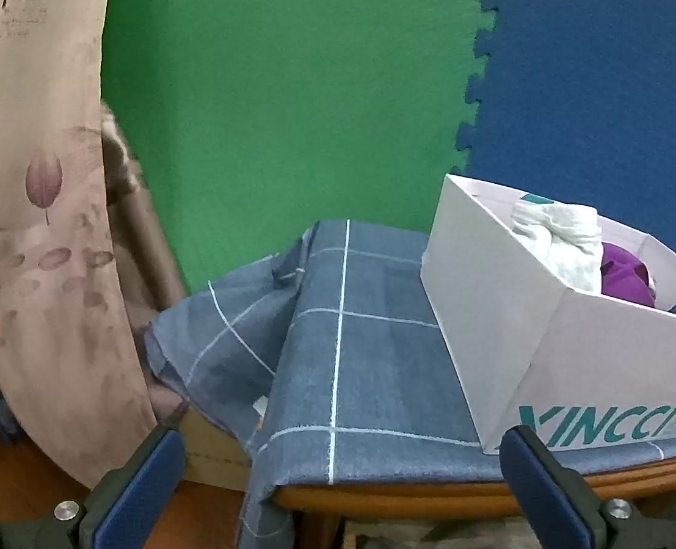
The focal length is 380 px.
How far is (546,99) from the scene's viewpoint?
45.6cm

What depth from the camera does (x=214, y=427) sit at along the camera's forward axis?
1.651ft

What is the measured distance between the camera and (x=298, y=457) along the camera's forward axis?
18.0cm

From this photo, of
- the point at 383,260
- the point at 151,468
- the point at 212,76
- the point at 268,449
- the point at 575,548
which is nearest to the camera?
the point at 575,548

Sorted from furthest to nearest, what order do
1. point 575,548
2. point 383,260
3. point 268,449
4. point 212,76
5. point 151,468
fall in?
point 212,76
point 383,260
point 268,449
point 151,468
point 575,548

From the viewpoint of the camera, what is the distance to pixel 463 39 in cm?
44.1

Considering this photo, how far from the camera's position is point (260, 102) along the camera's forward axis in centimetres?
53.0

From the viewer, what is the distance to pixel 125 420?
48.2 centimetres

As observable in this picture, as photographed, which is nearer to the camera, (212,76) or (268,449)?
(268,449)

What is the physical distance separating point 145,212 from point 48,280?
21.0 centimetres

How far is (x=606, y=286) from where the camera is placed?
24.3 centimetres

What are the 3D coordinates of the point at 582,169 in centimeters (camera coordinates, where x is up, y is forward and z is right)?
(17.9, 49.0, 38.3)

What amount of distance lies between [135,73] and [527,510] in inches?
28.60

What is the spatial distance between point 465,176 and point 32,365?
70.9cm

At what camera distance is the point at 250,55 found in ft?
1.63

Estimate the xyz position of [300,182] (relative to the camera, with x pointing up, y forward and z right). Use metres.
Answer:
(0.145, 0.575, -0.058)

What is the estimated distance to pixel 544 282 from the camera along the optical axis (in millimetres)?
159

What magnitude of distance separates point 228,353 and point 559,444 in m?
0.40

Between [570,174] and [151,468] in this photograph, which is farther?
[570,174]

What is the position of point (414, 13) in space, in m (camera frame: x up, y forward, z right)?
(0.375, 0.434, 0.105)

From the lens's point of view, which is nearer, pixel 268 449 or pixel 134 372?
pixel 268 449

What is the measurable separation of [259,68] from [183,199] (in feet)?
0.83

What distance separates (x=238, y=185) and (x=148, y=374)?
32.8 centimetres
